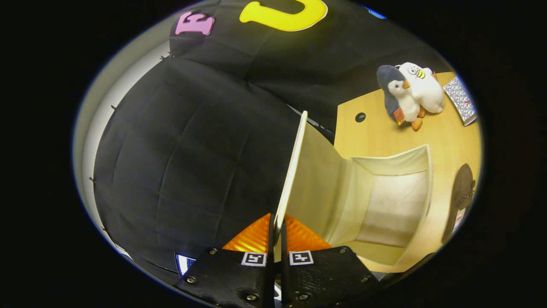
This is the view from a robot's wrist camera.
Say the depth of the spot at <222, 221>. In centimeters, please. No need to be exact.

approx. 66 centimetres

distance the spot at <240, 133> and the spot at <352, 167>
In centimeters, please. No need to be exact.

approx. 63 centimetres

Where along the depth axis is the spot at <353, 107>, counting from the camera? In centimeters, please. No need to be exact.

approx. 58 centimetres

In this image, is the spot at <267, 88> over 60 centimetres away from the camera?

yes

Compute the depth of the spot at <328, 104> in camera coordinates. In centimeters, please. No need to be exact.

approx. 76 centimetres

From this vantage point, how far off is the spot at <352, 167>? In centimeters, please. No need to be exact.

approx. 30 centimetres

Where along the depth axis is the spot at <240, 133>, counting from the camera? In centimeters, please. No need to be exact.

approx. 76 centimetres

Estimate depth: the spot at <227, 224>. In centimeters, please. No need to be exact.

approx. 67 centimetres

